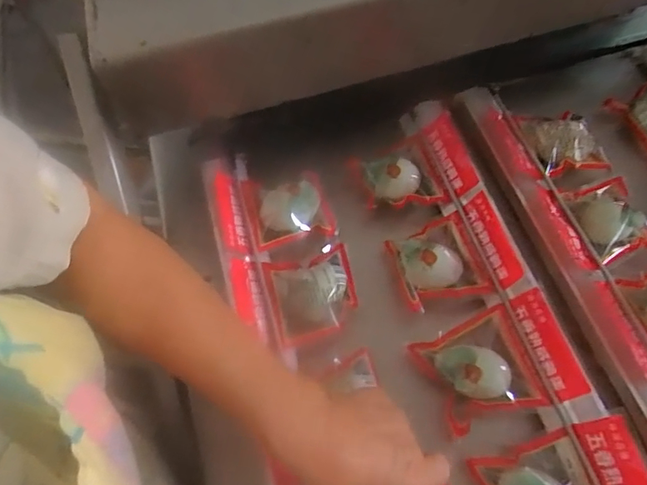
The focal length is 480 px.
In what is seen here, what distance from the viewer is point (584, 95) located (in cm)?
58.4

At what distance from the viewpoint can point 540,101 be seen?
572mm

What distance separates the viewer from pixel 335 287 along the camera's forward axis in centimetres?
42.2

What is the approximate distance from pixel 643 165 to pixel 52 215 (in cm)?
56.8

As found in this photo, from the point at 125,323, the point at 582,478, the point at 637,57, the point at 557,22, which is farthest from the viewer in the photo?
the point at 637,57

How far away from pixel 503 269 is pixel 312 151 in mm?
265

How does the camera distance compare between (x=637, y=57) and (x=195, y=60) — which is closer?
(x=195, y=60)

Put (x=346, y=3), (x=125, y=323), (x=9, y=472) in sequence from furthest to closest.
(x=346, y=3), (x=125, y=323), (x=9, y=472)

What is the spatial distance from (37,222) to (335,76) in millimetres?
321

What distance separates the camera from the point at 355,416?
310 mm

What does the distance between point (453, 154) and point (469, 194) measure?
4.8cm

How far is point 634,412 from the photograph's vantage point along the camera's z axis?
1.217ft

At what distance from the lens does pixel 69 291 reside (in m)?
0.274

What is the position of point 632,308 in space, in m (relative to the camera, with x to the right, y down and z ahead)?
(0.265, 0.057, 0.408)

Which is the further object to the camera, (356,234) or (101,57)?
(356,234)

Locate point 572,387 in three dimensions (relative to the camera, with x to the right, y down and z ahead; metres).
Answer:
(0.197, 0.115, 0.377)

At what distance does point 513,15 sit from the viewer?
46.9cm

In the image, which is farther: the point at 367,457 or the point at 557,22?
the point at 557,22

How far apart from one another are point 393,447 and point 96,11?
42.5cm

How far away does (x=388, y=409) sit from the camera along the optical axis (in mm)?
331

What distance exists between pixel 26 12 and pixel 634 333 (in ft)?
2.519

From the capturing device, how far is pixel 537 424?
0.381 meters

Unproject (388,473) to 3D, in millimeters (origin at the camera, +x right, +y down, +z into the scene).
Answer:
(41, 147, 304)
